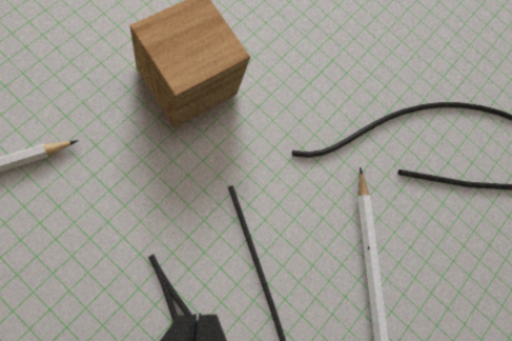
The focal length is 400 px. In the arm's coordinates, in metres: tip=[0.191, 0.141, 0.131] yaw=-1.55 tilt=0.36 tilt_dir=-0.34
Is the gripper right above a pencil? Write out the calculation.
Pencil: at (374, 284)
Where the gripper would land: (188, 306)
Gap right in the picture ≈ 0.104 m
Gap up in the picture ≈ 0.009 m
Picture right, in the arm's axes = (cos(yaw), sin(yaw)) = (cos(-1.55), sin(-1.55)) = (0.021, -1.000)
Picture up, in the arm's axes = (-sin(yaw), cos(yaw)) = (1.000, 0.021)
Move = gap right · picture right + gap up · picture up = 0.104 · (0.021, -1.000) + 0.009 · (1.000, 0.021) = (0.011, -0.104) m
Goal = tip + move = (0.191, 0.141) + (0.011, -0.104) = (0.202, 0.037) m
Distance to move = √(0.011² + (-0.104)²) = 0.105 m
Lined up (within 0.02 m)? 0.105 ≥ 0.02, so no
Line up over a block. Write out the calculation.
Block: at (188, 58)
Where the gripper would land: (188, 306)
Gap right in the picture ≈ -0.001 m
Gap up in the picture ≈ 0.123 m
Picture right, in the arm's axes = (cos(yaw), sin(yaw)) = (cos(-1.55), sin(-1.55)) = (0.021, -1.000)
Picture up, in the arm's axes = (-sin(yaw), cos(yaw)) = (1.000, 0.021)
Move = gap right · picture right + gap up · picture up = -0.001 · (0.021, -1.000) + 0.123 · (1.000, 0.021) = (0.123, 0.004) m
Goal = tip + move = (0.191, 0.141) + (0.123, 0.004) = (0.314, 0.145) m
Distance to move = √(0.123² + 0.004²) = 0.123 m
Lined up before the move (within 0.02 m)? 0.123 ≥ 0.02, so no
